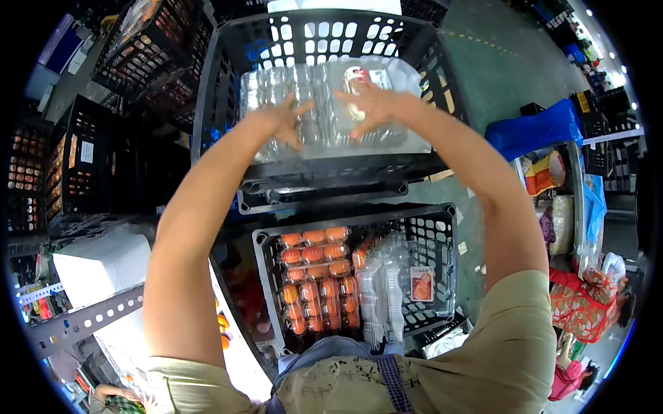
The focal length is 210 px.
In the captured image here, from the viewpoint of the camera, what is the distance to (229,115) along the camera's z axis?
1.263 ft

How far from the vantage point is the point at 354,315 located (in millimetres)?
496

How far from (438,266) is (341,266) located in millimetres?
292

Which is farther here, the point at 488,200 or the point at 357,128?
the point at 357,128

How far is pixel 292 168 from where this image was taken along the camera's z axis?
0.916ft

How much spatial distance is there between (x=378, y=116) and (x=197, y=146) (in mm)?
300

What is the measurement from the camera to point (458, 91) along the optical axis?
305mm

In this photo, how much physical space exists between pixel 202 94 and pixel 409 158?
347 mm

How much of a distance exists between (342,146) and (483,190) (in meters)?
0.299

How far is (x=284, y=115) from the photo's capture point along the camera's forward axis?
30.6 centimetres

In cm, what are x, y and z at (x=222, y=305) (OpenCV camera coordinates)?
(-26.1, 24.6, 43.4)

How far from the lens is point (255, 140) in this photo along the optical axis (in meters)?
0.245

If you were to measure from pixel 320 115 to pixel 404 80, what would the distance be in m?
0.232

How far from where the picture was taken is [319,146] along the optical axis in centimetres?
43.9

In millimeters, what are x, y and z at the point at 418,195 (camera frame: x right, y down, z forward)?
(654, -69, 1443)

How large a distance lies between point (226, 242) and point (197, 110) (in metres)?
0.825

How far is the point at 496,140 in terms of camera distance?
3.740 feet

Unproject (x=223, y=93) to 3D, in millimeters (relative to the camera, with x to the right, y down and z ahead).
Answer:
(-210, -225, 348)

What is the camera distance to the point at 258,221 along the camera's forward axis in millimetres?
1238
